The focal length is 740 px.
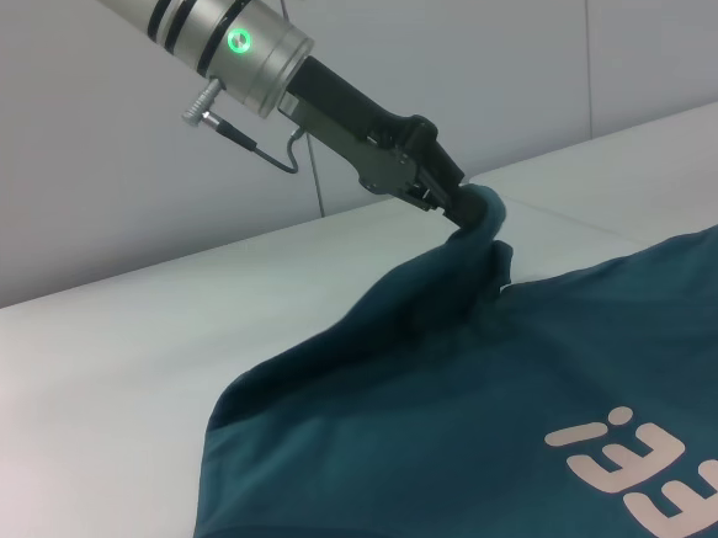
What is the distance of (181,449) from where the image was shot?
47.7 cm

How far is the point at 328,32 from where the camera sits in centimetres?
83.0

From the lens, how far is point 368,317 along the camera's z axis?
520 mm

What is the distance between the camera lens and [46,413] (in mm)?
548

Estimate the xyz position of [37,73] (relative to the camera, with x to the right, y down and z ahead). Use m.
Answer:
(-0.317, -0.193, 0.742)

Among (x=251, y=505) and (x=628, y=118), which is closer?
(x=251, y=505)

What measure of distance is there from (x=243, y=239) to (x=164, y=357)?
0.292 m

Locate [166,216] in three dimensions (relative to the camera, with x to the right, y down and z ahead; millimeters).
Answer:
(-215, -59, 835)

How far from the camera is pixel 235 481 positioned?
42.6cm

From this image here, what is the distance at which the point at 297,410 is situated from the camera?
0.478 metres

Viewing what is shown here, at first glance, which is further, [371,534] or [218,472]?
[218,472]

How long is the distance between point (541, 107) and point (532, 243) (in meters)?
0.320

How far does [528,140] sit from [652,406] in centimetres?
58.7

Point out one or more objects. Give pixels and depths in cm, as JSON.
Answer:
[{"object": "light wall", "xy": [508, 57], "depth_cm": 91.1}]

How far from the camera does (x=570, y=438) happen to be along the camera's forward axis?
41.8cm

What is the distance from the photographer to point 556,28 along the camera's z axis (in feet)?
3.015

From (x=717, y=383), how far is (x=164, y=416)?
0.353 meters

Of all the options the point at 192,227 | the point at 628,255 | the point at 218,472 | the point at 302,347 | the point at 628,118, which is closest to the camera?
the point at 218,472
